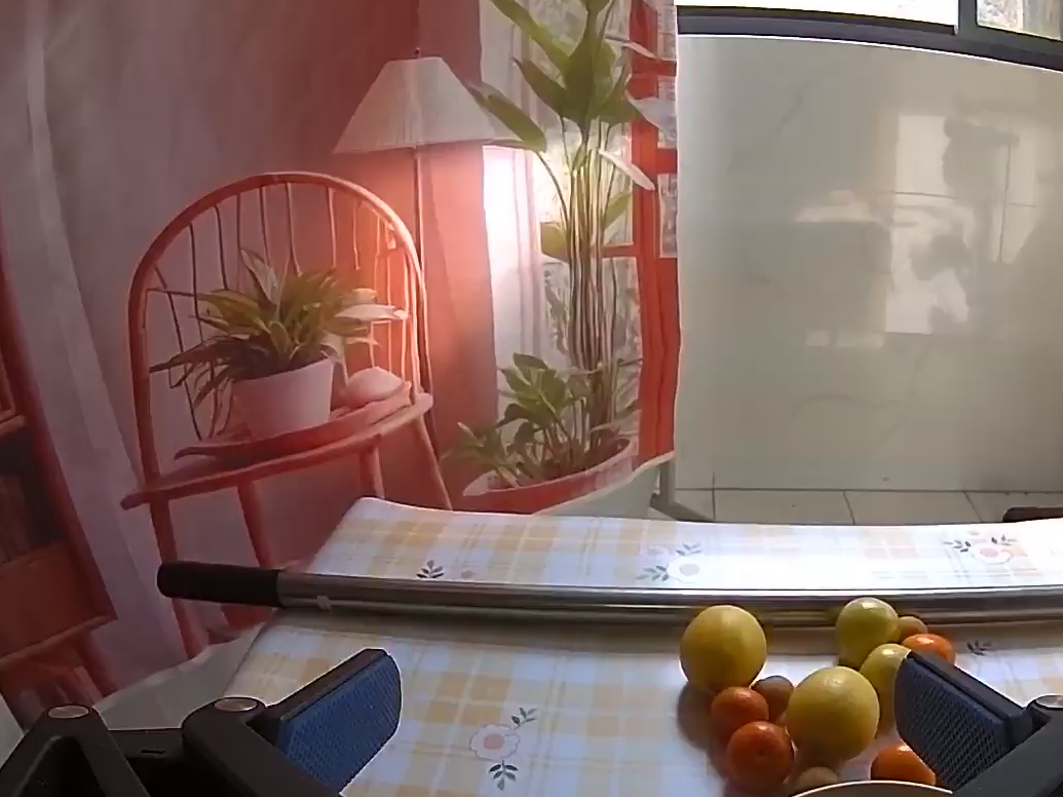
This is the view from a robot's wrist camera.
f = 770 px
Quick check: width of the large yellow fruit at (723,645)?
5.7 cm
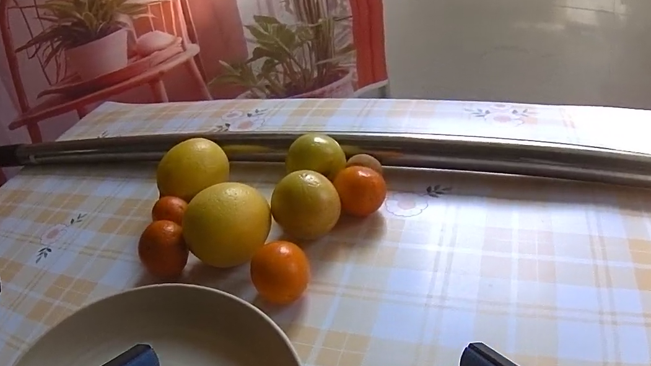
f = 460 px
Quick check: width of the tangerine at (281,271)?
3.6 cm
